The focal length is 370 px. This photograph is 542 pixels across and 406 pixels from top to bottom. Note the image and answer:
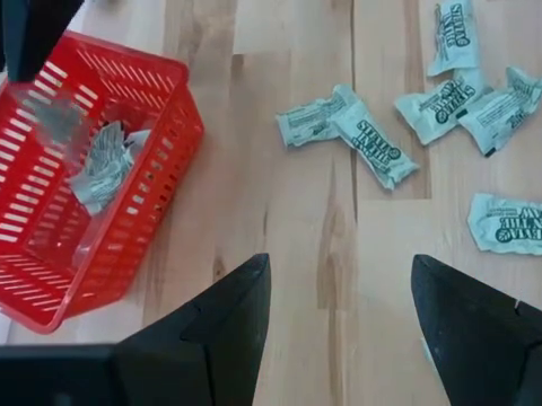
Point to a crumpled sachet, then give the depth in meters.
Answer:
(104, 169), 0.246 meters

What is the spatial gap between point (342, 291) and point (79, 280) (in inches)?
5.25

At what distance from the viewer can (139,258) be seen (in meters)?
0.236

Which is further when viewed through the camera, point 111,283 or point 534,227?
point 111,283

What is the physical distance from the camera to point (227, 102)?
25.6cm

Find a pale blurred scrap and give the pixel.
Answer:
[52,113]

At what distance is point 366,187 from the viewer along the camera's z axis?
215 mm

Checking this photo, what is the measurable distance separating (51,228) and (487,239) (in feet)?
0.905

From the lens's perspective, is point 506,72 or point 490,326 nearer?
point 490,326

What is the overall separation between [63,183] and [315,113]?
182mm

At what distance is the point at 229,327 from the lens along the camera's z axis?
6.9 centimetres

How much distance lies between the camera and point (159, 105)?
25.2 cm

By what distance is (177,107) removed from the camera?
0.682ft

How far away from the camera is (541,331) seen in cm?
5.7

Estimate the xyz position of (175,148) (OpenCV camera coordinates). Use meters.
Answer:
(-0.055, -0.032, 0.221)

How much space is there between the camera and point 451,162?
8.08 inches

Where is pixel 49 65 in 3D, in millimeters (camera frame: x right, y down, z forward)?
(-138, -86, 244)

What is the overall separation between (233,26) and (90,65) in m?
0.100

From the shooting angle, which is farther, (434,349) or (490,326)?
(434,349)
